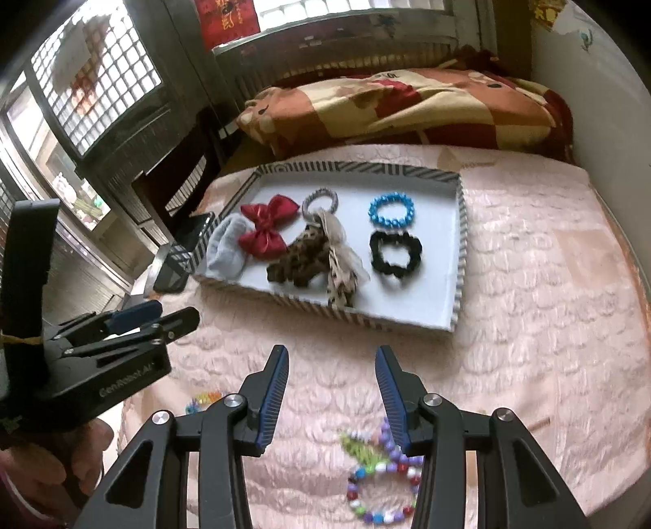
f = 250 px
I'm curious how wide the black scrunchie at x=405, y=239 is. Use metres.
0.053 m

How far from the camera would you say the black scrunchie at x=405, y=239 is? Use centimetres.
27.0 cm

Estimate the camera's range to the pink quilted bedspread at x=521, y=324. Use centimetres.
20.0 cm

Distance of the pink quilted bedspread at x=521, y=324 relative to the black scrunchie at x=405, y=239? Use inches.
6.3 in

